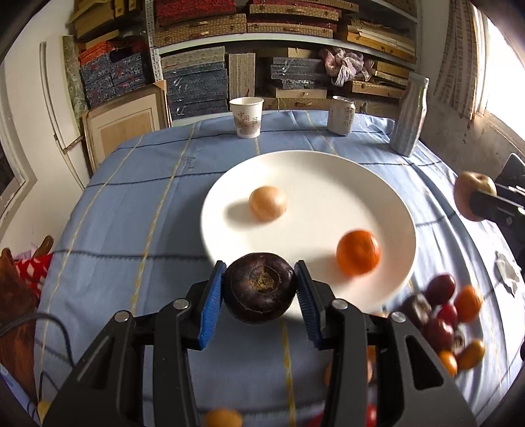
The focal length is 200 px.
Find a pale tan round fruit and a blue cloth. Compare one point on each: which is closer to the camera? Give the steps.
Pale tan round fruit: pixel (267, 203), depth ≈ 22.5 cm
Blue cloth: pixel (131, 210), depth ≈ 27.1 cm
Depths: 22.5 < 27.1
Closer: pale tan round fruit
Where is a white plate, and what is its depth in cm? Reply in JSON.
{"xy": [387, 210], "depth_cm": 23.2}
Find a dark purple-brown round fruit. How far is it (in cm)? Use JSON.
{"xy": [258, 291], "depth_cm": 10.0}
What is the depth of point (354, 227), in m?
0.23
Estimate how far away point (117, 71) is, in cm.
80.4
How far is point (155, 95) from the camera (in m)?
0.90
